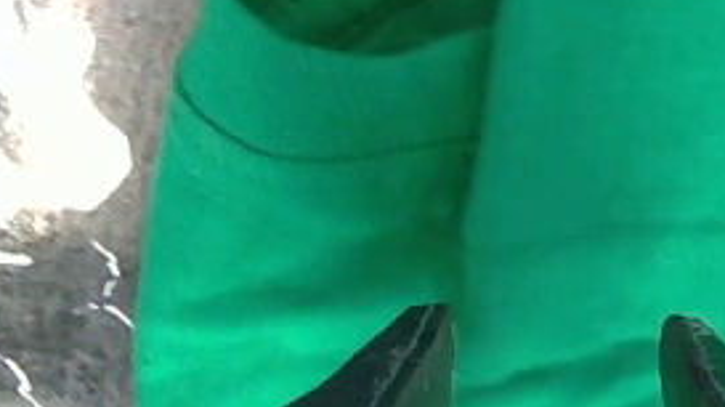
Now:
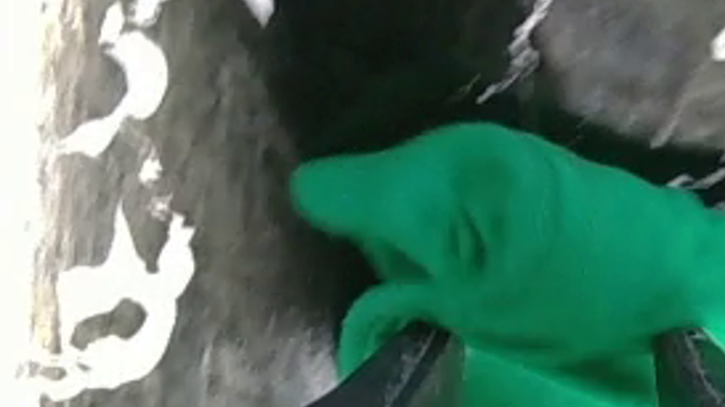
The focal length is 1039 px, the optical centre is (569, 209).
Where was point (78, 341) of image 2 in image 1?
out of view
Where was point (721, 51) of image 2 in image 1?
out of view
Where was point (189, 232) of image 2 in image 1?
out of view
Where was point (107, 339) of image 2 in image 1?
out of view
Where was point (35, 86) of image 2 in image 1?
out of view
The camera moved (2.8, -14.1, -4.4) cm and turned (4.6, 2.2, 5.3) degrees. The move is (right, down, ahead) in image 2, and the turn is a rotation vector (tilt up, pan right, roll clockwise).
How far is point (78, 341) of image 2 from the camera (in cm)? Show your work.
Match in image 1: out of view, so can't triangulate
Depth by eye ≈ 14.2 cm
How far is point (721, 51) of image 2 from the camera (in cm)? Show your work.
Match in image 1: out of view, so can't triangulate
Depth by eye ≈ 15.0 cm
